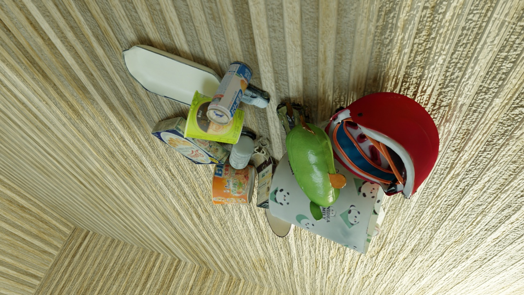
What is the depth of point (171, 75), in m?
0.863
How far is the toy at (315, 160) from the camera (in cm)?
78.3
